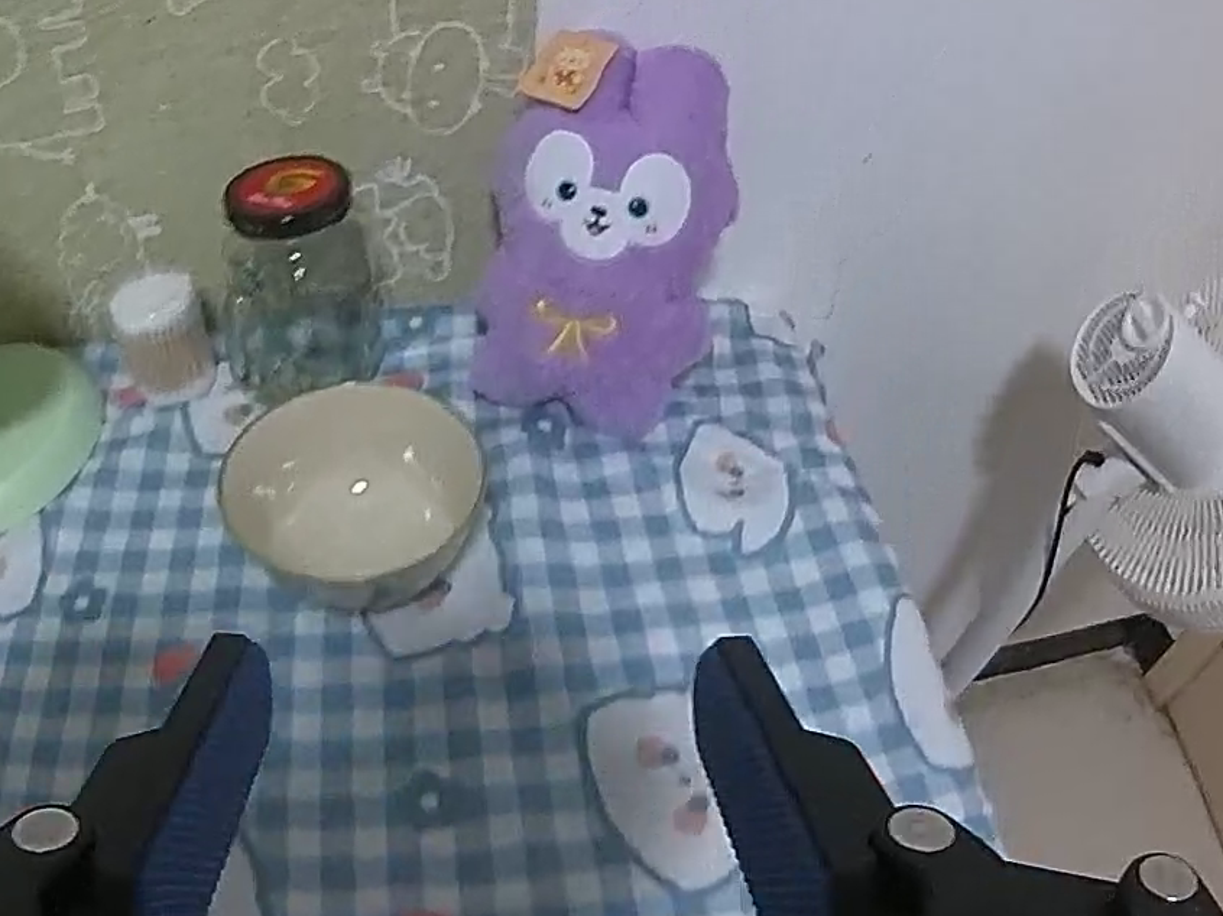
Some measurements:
**If I'm looking into the lens and want the jar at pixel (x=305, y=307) moved next to the purple plush toy, do I move it to my right or left?**
Left

**Moving the jar away from the photo's centre by pushing: which side is the pusher on, left or right?**
Right

**Would turning the camera to the right make the bowl at pixel (x=353, y=489) drift toward the edge of the frame?**
Yes

**Suppose another picture is butted against this photo's left edge. Is the bowl at pixel (x=353, y=489) nearer that shared border than the opposite edge?**
Yes

